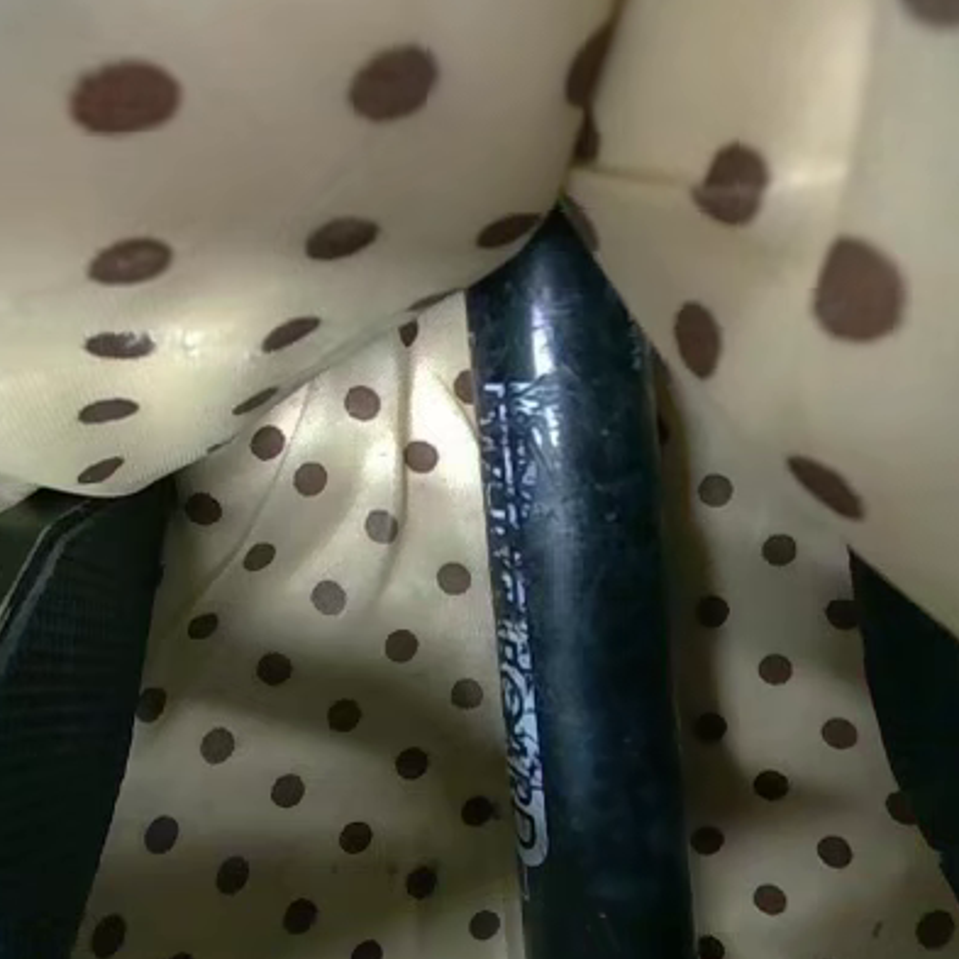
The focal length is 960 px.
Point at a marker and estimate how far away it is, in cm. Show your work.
Position in the image: (579, 625)
Opposite edges: (493, 613), (670, 597)
Span in the image = √((670 − 493)² + (613 − 597)²) = 178 px
Physical span ≈ 1.6 cm
Depth = focal length × physical span / span in the image = 960 × 1.6 / 178 = 8.6 cm
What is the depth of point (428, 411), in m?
0.100
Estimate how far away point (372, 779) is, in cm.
10.2
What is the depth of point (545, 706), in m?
0.084
